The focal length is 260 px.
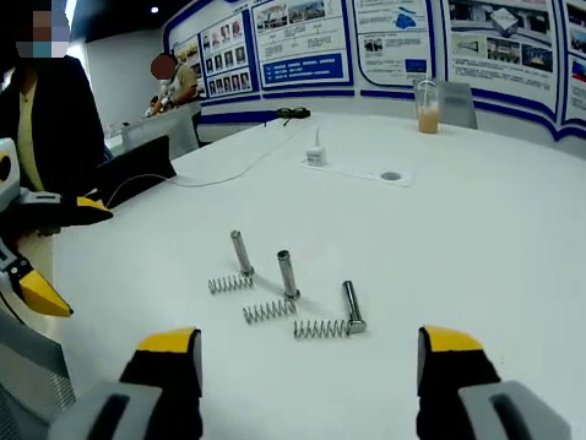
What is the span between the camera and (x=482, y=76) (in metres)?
1.310

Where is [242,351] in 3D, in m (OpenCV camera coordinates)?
(-0.048, 0.120, 0.212)

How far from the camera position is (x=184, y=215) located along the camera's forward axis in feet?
1.486

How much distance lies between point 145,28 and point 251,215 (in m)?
5.236

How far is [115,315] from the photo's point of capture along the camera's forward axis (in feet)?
0.831

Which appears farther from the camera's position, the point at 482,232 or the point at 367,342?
the point at 482,232

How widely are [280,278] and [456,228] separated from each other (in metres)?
0.251

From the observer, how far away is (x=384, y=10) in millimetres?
1482

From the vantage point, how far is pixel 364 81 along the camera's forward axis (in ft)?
6.529

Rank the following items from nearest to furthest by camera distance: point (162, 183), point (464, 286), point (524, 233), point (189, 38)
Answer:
point (464, 286)
point (524, 233)
point (162, 183)
point (189, 38)

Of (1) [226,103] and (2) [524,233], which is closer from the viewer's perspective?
(2) [524,233]

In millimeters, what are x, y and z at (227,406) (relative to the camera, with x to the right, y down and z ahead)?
(-56, 151, 165)

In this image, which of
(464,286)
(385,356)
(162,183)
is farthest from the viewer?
(162,183)

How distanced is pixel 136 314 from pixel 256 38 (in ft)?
10.085

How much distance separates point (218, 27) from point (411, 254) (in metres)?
3.665

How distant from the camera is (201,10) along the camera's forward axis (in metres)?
2.610

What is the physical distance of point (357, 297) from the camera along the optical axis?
0.249 metres

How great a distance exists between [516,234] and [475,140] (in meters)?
0.534

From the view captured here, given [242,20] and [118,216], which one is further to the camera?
[242,20]

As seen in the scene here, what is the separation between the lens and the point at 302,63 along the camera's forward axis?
2.269 metres

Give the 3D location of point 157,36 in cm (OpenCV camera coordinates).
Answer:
(-265.5, -340.9, 344.8)

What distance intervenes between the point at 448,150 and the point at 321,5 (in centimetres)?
216.3

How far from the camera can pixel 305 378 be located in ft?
0.600
